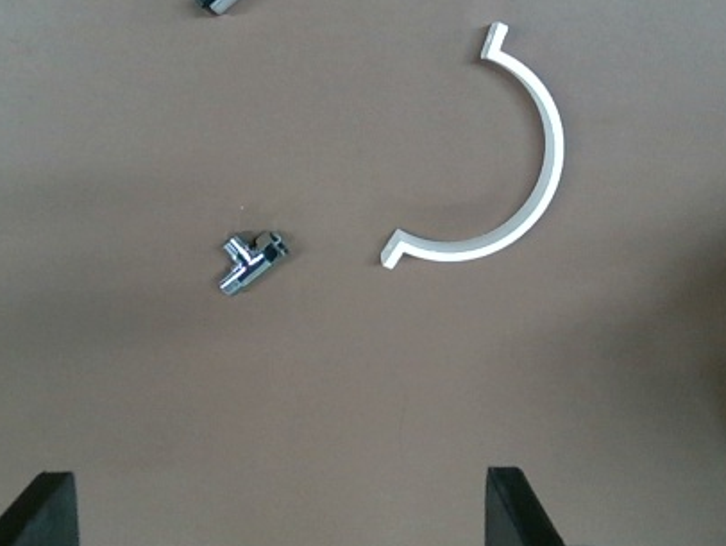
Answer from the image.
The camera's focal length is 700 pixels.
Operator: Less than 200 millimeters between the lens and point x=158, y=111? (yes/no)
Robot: no
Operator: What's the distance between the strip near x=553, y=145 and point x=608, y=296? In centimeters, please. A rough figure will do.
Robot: roughly 14 centimeters
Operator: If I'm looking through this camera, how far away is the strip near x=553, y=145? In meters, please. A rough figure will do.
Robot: roughly 0.51 meters
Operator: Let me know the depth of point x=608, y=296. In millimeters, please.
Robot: roughly 564 millimeters
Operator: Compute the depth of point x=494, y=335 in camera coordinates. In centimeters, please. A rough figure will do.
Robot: roughly 57 centimeters
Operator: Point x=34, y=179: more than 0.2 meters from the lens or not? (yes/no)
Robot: yes
